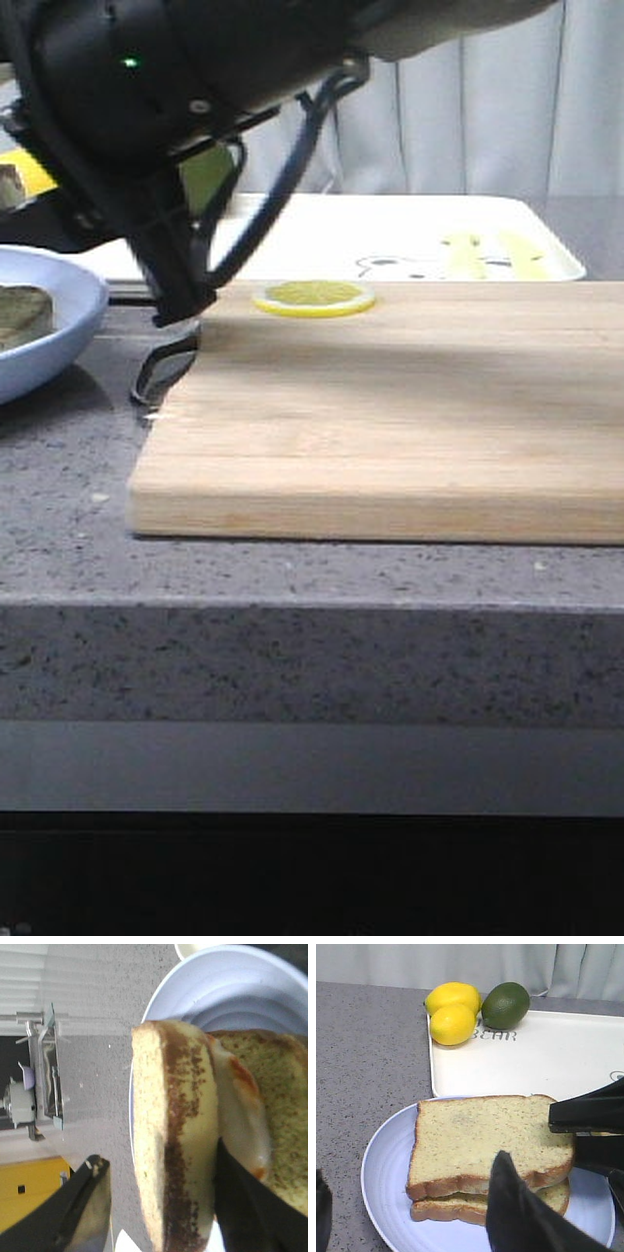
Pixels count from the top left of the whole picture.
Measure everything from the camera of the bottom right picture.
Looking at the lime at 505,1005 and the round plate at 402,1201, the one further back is the lime.
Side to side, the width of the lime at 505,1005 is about 7.8 centimeters.
